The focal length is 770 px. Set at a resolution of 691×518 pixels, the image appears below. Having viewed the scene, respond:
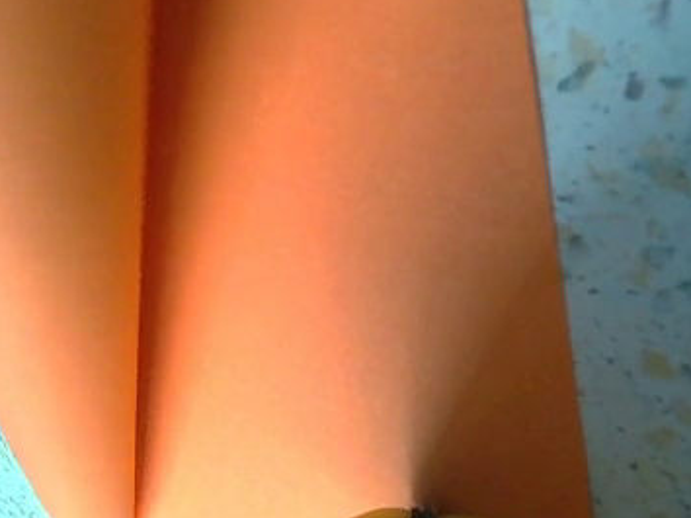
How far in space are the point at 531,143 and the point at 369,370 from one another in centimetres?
3.5

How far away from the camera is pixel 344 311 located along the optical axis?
3.25 inches

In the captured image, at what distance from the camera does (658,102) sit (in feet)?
0.171

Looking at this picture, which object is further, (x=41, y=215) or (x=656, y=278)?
(x=41, y=215)

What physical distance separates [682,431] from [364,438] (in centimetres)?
3.9

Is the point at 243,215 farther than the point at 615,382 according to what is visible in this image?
Yes

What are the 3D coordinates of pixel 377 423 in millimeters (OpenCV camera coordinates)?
(4, 19, 88)

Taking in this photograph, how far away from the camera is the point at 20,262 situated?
3.63 inches

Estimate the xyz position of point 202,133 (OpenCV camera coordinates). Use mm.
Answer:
(-15, -13, 84)

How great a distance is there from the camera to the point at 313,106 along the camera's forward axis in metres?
0.073

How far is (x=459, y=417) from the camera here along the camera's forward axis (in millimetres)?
79

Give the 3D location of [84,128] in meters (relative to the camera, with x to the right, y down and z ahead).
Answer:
(-0.027, -0.014, 0.083)

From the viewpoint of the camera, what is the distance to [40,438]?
0.395 ft

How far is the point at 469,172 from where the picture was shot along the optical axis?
65 millimetres

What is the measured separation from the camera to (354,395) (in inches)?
3.47

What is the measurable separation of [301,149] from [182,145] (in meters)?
0.018

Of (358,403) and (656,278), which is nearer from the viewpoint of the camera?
(656,278)

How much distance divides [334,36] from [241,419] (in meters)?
0.058

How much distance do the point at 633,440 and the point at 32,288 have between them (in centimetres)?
7.1

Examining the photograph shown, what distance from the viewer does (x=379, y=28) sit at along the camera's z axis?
0.064m
